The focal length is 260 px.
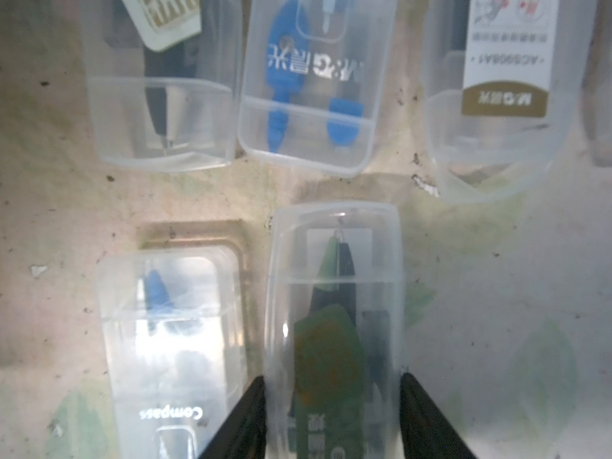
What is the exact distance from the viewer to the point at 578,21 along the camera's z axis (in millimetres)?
73

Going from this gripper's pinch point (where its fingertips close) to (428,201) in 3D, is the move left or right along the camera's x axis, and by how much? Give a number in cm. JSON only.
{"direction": "right", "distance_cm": 3.8}

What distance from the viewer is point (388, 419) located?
0.081m

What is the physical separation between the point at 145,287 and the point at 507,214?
0.436 ft

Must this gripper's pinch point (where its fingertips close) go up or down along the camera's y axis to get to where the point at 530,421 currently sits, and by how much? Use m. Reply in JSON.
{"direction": "down", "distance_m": 0.020}

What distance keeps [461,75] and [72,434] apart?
19.0 cm

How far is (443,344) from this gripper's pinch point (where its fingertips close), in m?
0.048

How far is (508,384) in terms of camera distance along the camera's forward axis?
0.095 metres

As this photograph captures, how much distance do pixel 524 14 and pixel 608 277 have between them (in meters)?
0.093

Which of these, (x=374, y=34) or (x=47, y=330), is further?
(x=47, y=330)

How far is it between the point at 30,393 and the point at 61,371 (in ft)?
0.053

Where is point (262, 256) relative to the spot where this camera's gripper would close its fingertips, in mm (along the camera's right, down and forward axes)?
(-24, -43, 6)

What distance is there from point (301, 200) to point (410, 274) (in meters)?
0.049

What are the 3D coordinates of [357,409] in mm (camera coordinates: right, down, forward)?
(16, 51, 76)

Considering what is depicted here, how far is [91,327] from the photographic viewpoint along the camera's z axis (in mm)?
108

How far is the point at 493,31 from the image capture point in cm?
6.9

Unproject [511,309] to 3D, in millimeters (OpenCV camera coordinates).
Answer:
(80, 29, 93)

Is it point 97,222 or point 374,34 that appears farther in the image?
point 97,222

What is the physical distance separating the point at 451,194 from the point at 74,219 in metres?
0.140

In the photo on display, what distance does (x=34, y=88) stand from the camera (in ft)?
0.333

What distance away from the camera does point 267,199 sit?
9.7 cm

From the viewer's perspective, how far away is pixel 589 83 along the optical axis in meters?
0.082

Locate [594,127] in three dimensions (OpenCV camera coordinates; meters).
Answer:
(0.102, -0.034, 0.084)

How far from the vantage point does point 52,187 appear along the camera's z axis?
0.341 feet

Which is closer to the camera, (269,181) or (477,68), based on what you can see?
(477,68)
